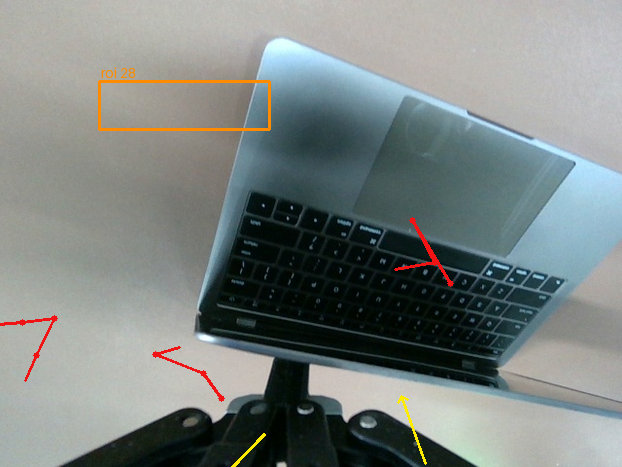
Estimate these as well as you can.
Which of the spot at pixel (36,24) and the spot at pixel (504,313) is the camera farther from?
the spot at pixel (504,313)
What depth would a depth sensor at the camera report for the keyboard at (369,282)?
297 mm
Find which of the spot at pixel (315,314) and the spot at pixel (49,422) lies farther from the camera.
the spot at pixel (49,422)
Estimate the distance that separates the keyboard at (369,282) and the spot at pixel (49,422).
344 mm
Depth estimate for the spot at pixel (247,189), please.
245 mm
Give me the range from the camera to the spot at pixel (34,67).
202 mm
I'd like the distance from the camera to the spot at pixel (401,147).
238 mm
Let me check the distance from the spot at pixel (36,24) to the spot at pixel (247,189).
136 mm
